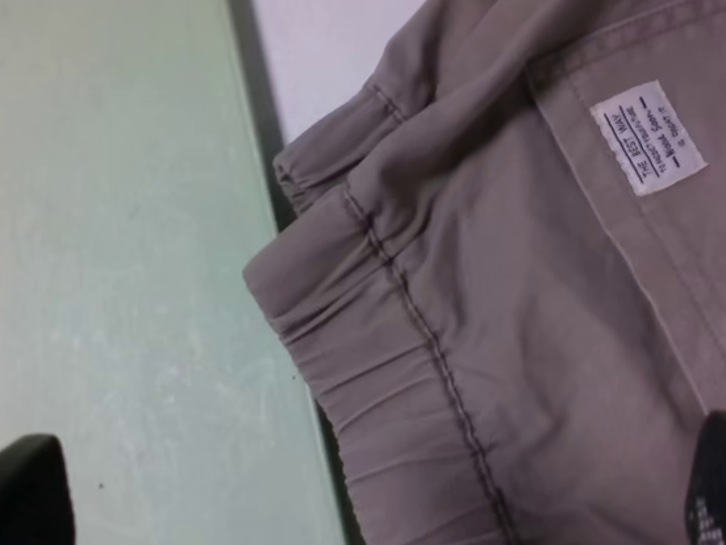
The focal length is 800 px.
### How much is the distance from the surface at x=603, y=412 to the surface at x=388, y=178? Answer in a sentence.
Measured point to point, the surface at x=603, y=412 and the surface at x=388, y=178 are 9.2cm apart.

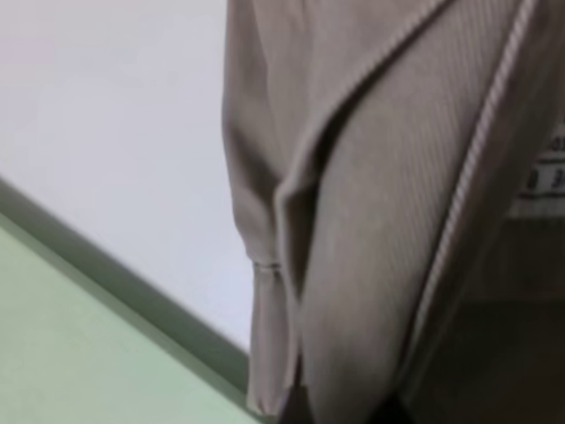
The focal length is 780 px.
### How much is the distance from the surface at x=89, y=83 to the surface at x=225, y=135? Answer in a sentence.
Measured point to point, the surface at x=89, y=83 and the surface at x=225, y=135 are 8.1cm apart.

